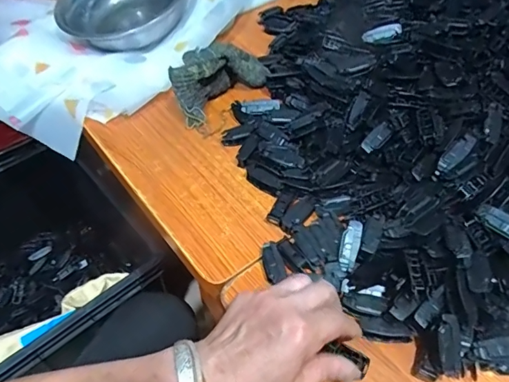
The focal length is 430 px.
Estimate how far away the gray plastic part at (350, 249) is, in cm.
40.9
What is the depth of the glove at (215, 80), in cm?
55.9
